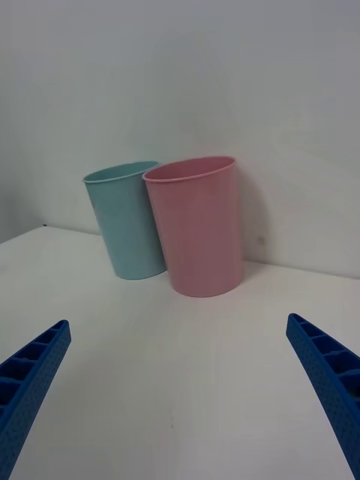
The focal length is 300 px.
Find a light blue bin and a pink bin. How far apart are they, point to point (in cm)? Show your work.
Light blue bin: at (121, 205), depth ≈ 55.8 cm
Pink bin: at (196, 215), depth ≈ 46.2 cm
Gap across the image ≈ 13.8 cm
Depth gap = 55.8 - 46.2 = 9.6 cm
Straight-line distance = √(gap across the image² + depth gap²) = √(13.8² + 9.6²) = 16.8 cm
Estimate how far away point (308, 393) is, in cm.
33.0
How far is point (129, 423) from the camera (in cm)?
33.9
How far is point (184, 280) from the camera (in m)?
0.536
